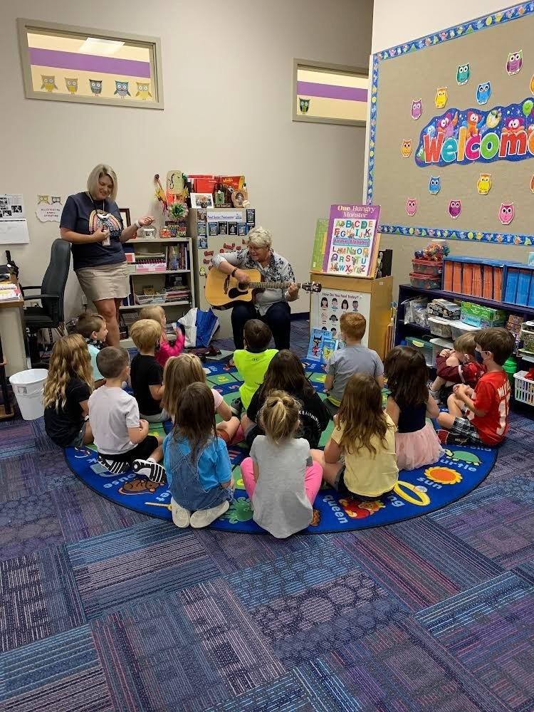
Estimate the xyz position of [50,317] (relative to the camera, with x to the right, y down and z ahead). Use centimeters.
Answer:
(-179, -32, 429)

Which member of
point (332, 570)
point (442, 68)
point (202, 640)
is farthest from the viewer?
point (442, 68)

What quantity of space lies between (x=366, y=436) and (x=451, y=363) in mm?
1454

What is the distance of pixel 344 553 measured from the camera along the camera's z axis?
7.43ft

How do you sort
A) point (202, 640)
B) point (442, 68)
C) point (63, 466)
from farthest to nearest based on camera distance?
1. point (442, 68)
2. point (63, 466)
3. point (202, 640)

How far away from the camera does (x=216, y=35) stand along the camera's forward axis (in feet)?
18.0

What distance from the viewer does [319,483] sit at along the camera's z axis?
253cm

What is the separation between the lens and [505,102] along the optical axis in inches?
153

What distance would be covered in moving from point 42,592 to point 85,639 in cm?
34

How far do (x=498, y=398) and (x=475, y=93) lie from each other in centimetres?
255

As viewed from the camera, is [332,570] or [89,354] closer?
[332,570]

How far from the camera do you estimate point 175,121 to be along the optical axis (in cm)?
549

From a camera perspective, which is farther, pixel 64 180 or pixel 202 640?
pixel 64 180

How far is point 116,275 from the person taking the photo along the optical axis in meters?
4.49

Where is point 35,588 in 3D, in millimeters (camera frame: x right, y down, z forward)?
(-932, 938, 2084)

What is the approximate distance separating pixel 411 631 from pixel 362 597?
0.75ft

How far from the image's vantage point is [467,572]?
7.07 feet

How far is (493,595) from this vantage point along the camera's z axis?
2.03 m

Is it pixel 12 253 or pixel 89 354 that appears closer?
pixel 89 354

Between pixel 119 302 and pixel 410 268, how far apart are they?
275 centimetres

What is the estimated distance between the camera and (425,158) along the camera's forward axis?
4602 millimetres

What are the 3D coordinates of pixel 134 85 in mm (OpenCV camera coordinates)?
(-1360, -2768, 5293)

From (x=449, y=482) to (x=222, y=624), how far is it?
1505 millimetres
